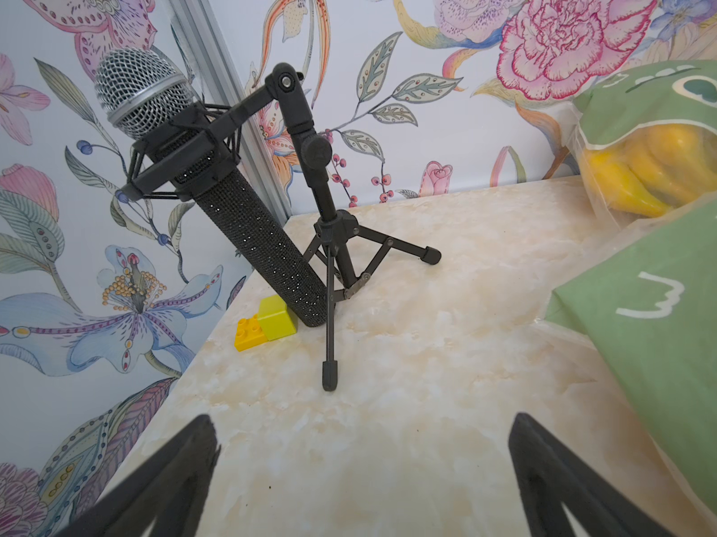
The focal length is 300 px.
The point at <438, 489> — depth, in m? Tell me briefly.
Approximately 0.178 metres.

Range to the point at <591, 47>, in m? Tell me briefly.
Somewhere near 0.340 metres.

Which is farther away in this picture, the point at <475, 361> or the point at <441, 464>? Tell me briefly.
That's the point at <475, 361>.

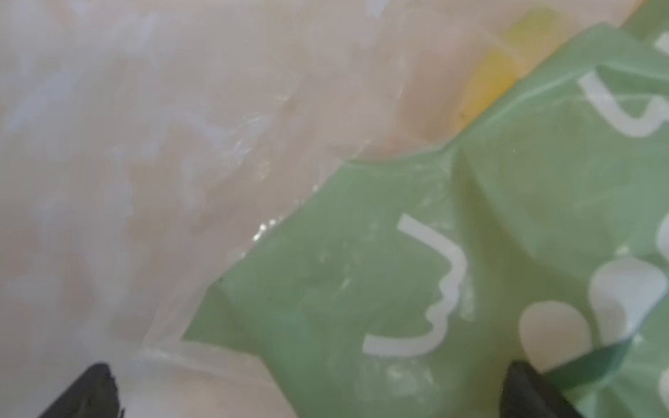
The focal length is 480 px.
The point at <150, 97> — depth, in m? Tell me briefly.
Approximately 0.141 metres.

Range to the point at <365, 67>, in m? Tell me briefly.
Somewhere near 0.165 metres.

